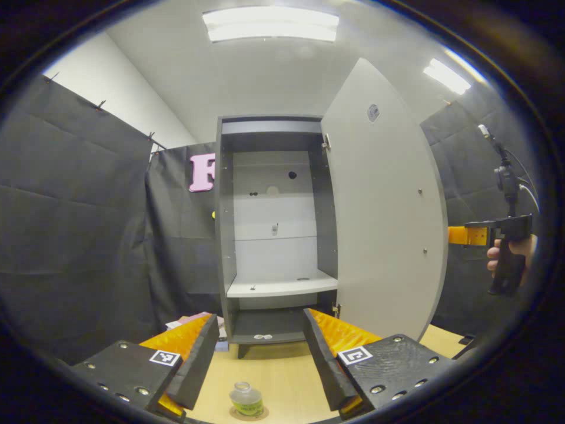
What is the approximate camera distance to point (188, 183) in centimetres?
126.0

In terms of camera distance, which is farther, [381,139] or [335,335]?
[381,139]

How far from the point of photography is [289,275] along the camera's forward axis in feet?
2.738

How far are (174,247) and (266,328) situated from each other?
0.877m

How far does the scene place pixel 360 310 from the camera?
41.8 centimetres

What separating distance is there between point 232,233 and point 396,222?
0.617 m

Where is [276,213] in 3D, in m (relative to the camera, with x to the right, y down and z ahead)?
(-0.026, 0.008, 0.881)

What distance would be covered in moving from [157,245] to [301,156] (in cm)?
114.4

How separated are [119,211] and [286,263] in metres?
1.103

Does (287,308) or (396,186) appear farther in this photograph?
(287,308)

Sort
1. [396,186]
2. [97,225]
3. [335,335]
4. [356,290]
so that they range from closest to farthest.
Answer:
[335,335] → [396,186] → [356,290] → [97,225]

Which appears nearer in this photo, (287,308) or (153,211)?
(287,308)

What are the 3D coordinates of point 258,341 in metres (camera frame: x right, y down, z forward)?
(-0.066, 0.533, 0.526)

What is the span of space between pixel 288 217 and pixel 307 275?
1.047ft

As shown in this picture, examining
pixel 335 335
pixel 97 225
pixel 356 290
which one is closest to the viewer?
pixel 335 335

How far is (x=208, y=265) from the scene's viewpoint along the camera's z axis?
3.661ft

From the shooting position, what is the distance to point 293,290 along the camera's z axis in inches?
21.94

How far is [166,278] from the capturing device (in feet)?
3.404

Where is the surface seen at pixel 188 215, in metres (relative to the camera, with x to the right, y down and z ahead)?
(-0.648, 0.029, 1.189)

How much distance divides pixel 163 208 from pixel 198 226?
1.078 ft

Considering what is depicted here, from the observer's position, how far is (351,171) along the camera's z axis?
0.512m

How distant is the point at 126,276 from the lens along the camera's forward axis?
79.7cm

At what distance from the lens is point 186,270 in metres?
1.080
